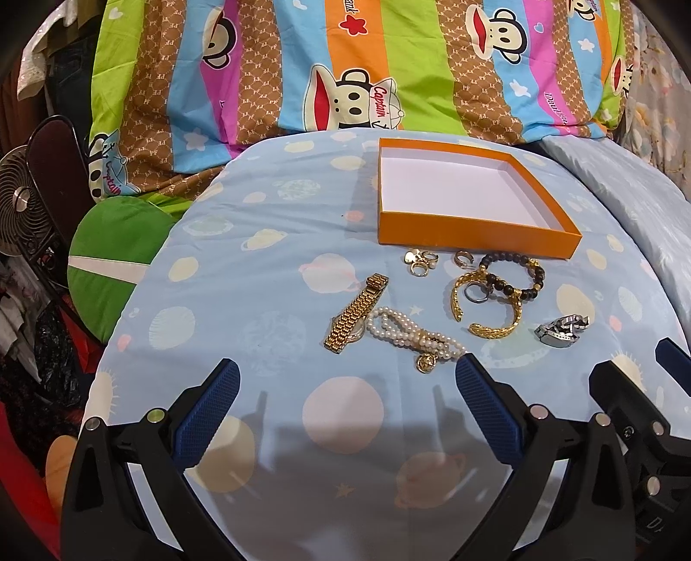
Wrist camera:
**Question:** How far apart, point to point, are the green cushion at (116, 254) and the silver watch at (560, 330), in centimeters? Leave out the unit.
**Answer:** 61.1

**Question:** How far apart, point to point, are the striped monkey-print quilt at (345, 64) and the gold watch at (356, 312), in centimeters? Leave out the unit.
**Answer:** 54.2

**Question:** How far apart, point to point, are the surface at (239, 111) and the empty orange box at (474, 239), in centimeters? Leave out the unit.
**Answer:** 58.0

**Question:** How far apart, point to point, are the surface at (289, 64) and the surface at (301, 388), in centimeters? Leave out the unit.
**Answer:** 62.1

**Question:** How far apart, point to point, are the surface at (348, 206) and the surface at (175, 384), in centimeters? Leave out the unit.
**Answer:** 23.3

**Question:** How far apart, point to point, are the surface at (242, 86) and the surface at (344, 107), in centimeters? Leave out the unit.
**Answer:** 27.0

